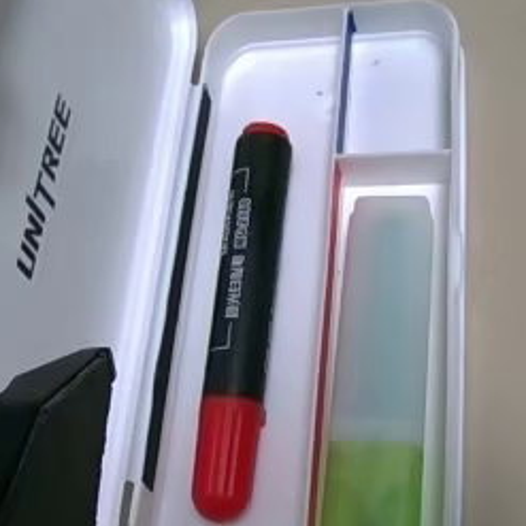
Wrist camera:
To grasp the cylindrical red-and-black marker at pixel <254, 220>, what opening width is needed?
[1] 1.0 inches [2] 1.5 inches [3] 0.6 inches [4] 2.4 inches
3
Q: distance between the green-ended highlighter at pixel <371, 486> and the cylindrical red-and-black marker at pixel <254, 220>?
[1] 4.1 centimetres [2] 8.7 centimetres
2
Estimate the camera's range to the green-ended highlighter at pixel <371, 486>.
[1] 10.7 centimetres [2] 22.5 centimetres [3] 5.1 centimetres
2
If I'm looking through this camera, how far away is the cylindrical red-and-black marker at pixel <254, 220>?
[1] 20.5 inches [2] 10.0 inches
2
